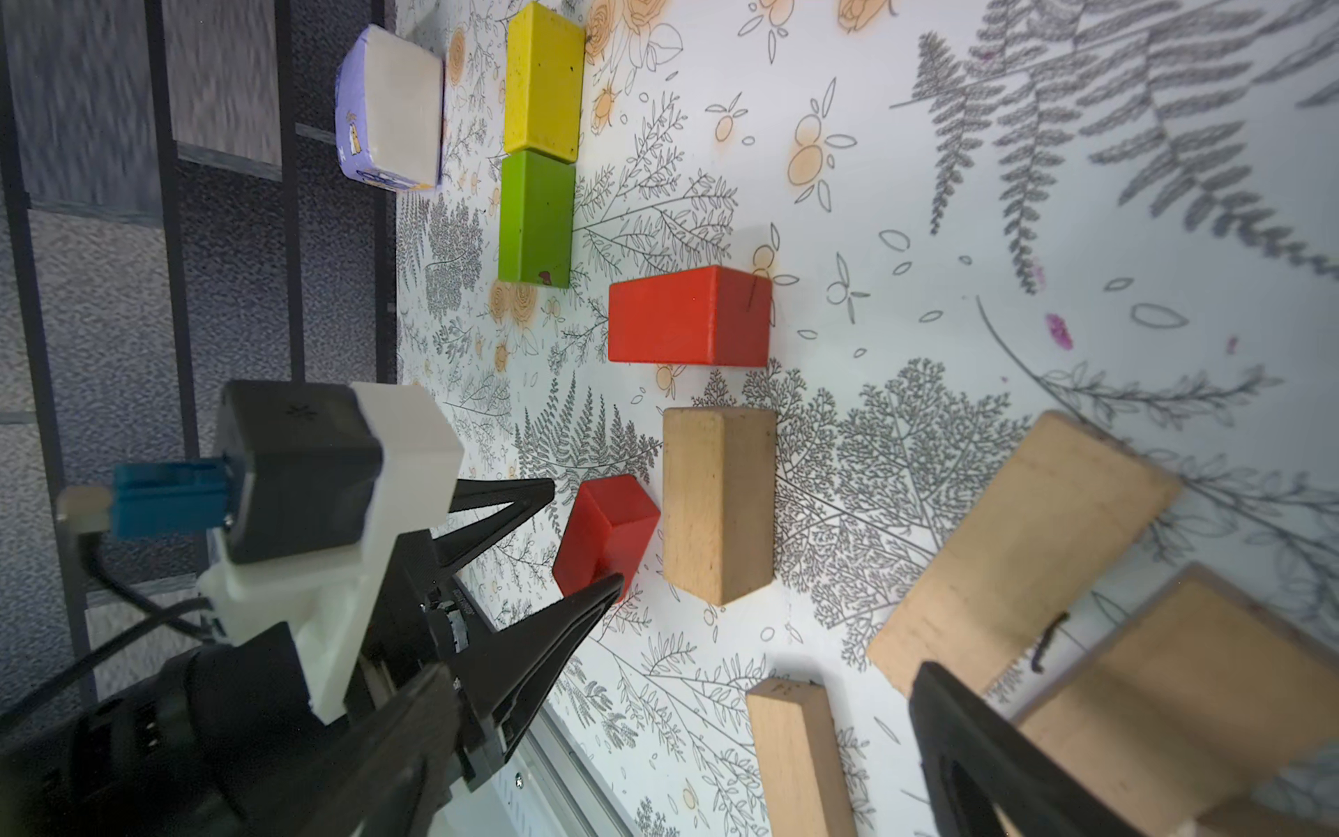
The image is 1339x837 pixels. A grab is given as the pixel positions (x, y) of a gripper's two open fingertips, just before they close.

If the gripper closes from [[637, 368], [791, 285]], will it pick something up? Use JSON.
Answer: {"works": true}

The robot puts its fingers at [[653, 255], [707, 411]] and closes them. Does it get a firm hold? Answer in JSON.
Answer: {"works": false, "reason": "blocked"}

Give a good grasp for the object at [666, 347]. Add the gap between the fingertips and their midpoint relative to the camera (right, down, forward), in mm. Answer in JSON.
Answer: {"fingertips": [[649, 389], [762, 237]], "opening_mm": 77, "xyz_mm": [9, -36, 182]}

